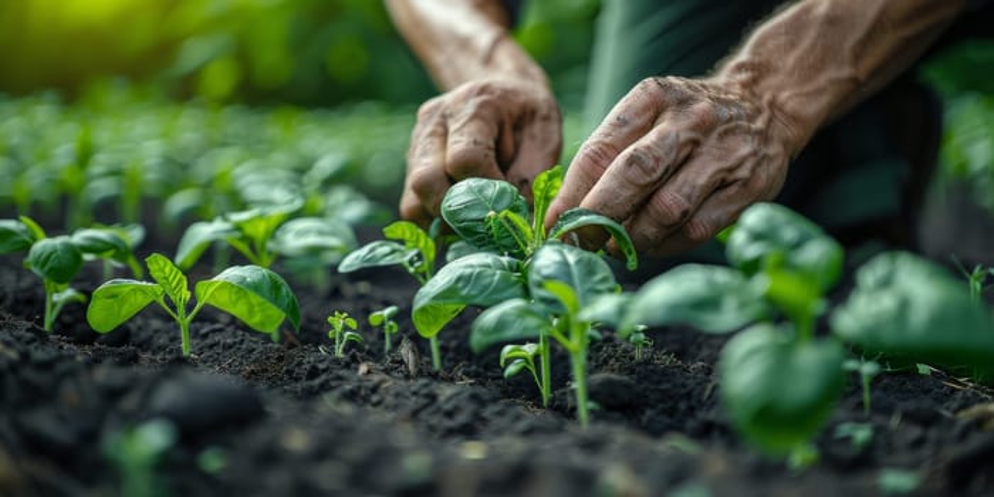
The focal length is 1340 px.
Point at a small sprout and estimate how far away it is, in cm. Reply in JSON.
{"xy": [215, 291], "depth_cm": 56.8}
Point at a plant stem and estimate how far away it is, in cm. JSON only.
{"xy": [544, 367], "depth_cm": 55.4}
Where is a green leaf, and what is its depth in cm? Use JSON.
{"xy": [696, 300], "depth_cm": 42.7}
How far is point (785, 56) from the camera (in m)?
0.666
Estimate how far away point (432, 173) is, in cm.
65.1
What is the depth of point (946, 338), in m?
0.403
